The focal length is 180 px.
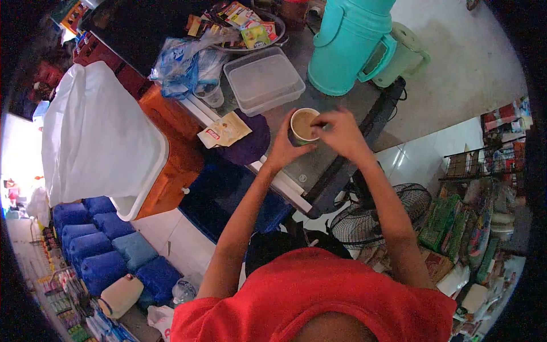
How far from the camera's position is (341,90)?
47.5cm

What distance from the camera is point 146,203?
1.614 feet

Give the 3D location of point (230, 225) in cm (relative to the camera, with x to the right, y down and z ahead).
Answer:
(-8.6, 11.9, 35.4)

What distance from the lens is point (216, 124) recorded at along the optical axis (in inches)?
17.57

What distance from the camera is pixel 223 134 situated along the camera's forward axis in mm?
443

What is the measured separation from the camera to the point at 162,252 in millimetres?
1308

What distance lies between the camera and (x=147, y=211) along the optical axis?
0.519 m

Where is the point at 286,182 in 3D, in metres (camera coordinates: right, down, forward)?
(0.040, 0.034, 0.458)

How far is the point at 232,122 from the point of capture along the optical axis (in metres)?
0.458

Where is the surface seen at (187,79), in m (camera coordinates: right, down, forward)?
(-0.257, -0.277, 0.444)

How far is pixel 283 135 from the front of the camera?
0.399 metres

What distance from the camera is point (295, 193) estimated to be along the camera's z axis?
1.475ft
